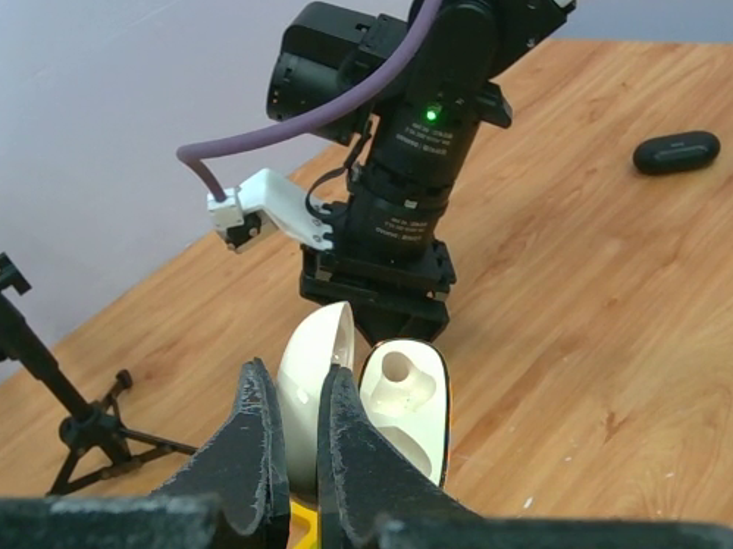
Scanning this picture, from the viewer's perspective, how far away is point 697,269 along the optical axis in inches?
19.02

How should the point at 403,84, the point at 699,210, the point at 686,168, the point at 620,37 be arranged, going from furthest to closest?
the point at 620,37 → the point at 686,168 → the point at 699,210 → the point at 403,84

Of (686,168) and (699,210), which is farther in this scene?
(686,168)

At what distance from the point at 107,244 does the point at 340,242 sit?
366 millimetres

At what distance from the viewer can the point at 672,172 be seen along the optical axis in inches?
22.86

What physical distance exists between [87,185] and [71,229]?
48mm

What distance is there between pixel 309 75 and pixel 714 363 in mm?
308

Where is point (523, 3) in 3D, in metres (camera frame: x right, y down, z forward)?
(0.071, -0.124, 0.303)

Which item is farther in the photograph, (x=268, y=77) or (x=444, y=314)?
(x=268, y=77)

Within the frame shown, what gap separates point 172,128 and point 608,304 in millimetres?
467

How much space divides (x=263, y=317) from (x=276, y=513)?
0.521 meters

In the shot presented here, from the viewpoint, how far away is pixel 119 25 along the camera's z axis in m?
0.608

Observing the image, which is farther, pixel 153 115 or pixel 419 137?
pixel 153 115

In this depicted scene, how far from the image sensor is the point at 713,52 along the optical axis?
72.9cm

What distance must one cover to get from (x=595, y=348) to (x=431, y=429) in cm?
33.8

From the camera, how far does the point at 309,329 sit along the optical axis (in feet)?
0.483

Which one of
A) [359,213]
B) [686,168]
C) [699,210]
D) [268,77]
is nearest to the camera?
[359,213]

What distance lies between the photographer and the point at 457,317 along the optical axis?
0.512 meters

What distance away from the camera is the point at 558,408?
16.55 inches

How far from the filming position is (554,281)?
1.691 feet

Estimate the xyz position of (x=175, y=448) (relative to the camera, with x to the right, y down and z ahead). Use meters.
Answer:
(-0.139, 0.127, 0.447)

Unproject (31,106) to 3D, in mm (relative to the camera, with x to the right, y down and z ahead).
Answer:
(-313, -158, 574)

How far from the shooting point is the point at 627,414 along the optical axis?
15.92 inches
